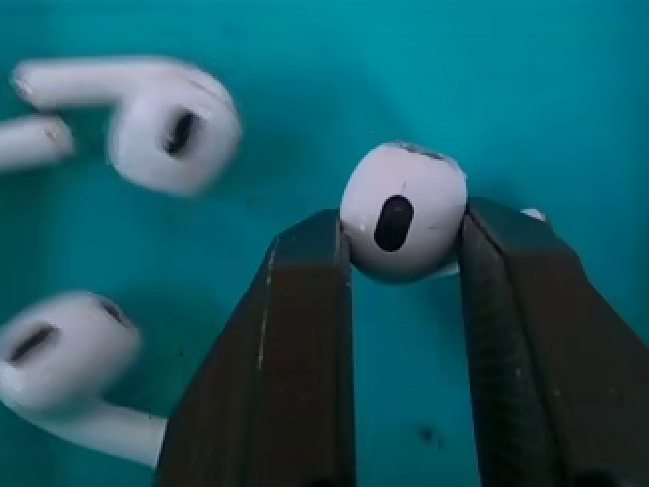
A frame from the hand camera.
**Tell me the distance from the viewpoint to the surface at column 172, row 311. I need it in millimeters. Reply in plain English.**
From the viewpoint of this photo, the surface at column 172, row 311 is 119 mm away.

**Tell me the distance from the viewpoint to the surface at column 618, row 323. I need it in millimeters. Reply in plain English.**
From the viewpoint of this photo, the surface at column 618, row 323 is 69 mm away.

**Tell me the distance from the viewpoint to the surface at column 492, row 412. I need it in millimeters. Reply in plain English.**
From the viewpoint of this photo, the surface at column 492, row 412 is 76 mm away.

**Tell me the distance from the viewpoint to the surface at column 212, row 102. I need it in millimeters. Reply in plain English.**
From the viewpoint of this photo, the surface at column 212, row 102 is 106 mm away.

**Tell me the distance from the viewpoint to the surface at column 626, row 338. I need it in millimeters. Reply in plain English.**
From the viewpoint of this photo, the surface at column 626, row 338 is 67 mm away.

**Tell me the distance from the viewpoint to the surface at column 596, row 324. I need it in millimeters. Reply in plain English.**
From the viewpoint of this photo, the surface at column 596, row 324 is 68 mm away.

